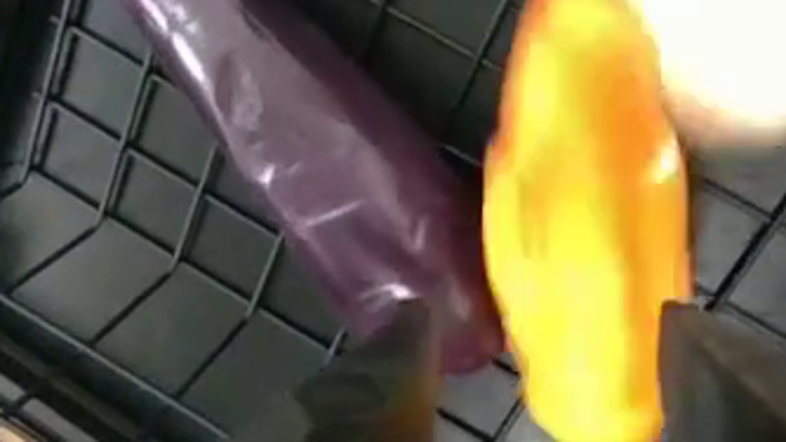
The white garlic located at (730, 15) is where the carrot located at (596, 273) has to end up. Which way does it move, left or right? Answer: Right
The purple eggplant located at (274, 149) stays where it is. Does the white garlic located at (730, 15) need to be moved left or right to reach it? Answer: Left
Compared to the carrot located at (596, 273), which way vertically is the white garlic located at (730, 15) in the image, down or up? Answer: Up
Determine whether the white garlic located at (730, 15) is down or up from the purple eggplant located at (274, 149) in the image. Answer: Up
